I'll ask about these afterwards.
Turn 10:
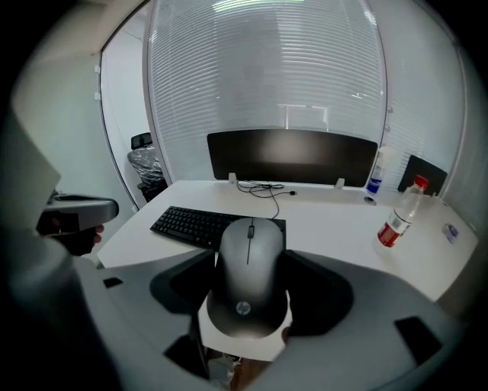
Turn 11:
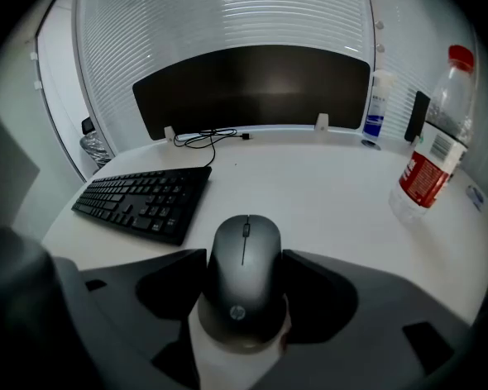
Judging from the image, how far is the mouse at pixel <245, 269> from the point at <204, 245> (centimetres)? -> roughly 6.0 cm
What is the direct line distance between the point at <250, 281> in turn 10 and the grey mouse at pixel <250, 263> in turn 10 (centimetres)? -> I get 1.4 cm.
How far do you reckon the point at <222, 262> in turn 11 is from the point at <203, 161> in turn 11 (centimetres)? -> ~22.2 cm
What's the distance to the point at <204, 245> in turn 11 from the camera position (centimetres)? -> Somewhere near 12.3 cm.
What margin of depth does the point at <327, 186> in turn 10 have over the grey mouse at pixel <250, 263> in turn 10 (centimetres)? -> Roughly 41.5 cm farther from the camera.
